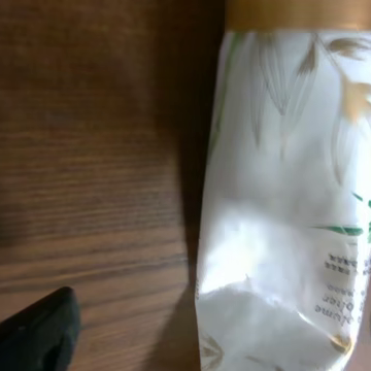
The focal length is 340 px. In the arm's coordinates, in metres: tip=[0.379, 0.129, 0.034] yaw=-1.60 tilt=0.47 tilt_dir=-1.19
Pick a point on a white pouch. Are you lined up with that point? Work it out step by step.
White pouch: pixel (296, 206)
Spot straight below the gripper: (178, 250)
Offset right in the picture ≈ 0.027 m
Offset up in the picture ≈ 0.026 m
Picture right, in the arm's axes = (cos(yaw), sin(yaw)) = (cos(-1.60), sin(-1.60)) = (-0.029, -1.000)
Picture up, in the arm's axes = (-sin(yaw), cos(yaw)) = (1.000, -0.029)
Move = offset right × picture right + offset up × picture up = 0.027 × (-0.029, -1.000) + 0.026 × (1.000, -0.029) = (0.025, -0.028) m
Goal = tip + move = (0.379, 0.129) + (0.025, -0.028) = (0.404, 0.101) m
Length of the move = √(0.025² + (-0.028)²) = 0.038 m
Lined up (within 0.02 m)? 0.038 ≥ 0.02, so no
